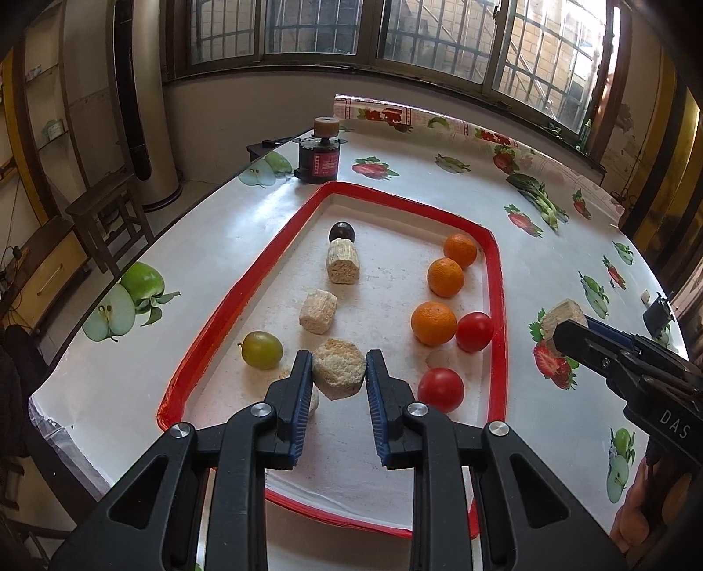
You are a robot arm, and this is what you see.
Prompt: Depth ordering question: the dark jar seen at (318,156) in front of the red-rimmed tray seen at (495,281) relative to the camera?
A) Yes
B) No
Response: B) No

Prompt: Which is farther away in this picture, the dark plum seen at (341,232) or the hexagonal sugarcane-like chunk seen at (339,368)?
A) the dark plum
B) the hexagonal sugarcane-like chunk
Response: A) the dark plum

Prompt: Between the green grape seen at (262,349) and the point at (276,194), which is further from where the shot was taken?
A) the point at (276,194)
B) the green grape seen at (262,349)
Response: A) the point at (276,194)

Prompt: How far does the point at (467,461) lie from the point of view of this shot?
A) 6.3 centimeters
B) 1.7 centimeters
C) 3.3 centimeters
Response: A) 6.3 centimeters

